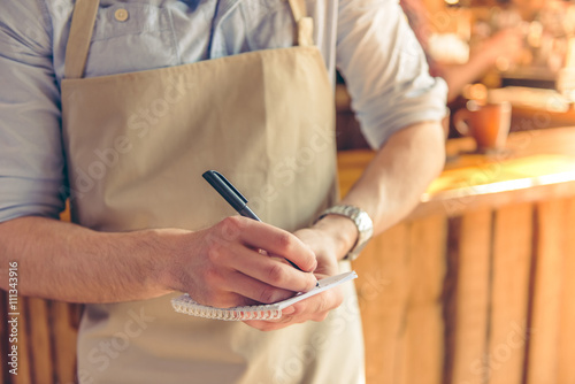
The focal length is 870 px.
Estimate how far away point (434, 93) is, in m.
1.006
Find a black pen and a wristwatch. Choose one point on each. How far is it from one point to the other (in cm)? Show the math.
Black pen: pixel (232, 197), depth ~ 77.5 cm
Wristwatch: pixel (359, 223), depth ~ 92.9 cm
Gap in the image plane ~ 12.9 cm
Depth gap = 92.9 - 77.5 = 15.4 cm
Distance = sqrt(gap in the image plane**2 + depth gap**2) = sqrt(12.9**2 + 15.4**2) = 20.1 cm
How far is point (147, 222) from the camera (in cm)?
85.3
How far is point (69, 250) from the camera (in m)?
0.832
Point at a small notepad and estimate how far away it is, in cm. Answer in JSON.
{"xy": [254, 310], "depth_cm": 73.2}
